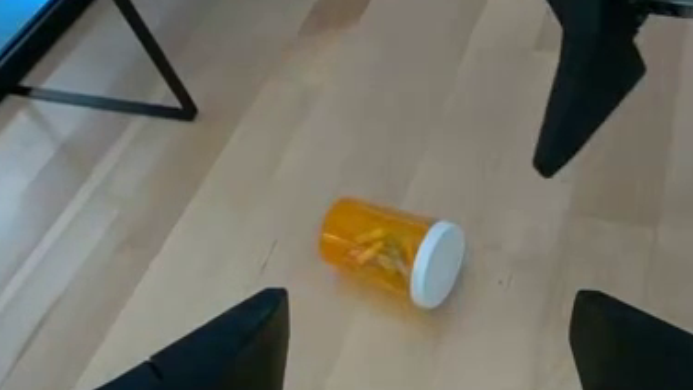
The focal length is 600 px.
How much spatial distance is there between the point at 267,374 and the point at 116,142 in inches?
15.99

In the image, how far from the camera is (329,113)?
0.42m

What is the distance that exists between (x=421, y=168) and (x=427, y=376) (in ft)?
0.44

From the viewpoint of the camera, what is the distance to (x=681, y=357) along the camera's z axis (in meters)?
0.07

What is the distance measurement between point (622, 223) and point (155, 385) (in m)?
0.30

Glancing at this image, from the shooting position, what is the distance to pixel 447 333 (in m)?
0.30

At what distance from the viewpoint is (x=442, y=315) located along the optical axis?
308 mm

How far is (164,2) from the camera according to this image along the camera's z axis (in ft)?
1.86

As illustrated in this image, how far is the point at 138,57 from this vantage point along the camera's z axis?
0.52m

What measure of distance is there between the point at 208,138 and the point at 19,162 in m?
0.16

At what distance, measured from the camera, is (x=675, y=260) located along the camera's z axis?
294mm

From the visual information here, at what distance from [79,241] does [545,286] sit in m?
0.30

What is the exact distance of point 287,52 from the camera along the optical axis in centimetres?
47.6

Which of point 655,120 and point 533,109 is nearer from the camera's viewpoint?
point 655,120

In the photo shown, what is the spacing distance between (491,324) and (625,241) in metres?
0.09

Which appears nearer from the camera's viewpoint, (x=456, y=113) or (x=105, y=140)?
(x=456, y=113)

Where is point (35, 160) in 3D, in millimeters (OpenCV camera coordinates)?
(-240, -26, 471)

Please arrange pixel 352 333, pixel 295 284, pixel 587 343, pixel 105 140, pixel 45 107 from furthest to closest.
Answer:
1. pixel 45 107
2. pixel 105 140
3. pixel 295 284
4. pixel 352 333
5. pixel 587 343

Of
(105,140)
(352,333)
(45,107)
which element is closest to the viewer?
(352,333)

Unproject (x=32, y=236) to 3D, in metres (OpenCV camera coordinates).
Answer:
(-0.218, 0.029, 0.421)

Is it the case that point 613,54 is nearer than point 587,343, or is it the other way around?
point 587,343

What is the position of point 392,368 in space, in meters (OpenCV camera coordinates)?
(0.023, 0.088, 0.297)

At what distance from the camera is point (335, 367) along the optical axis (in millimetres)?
305
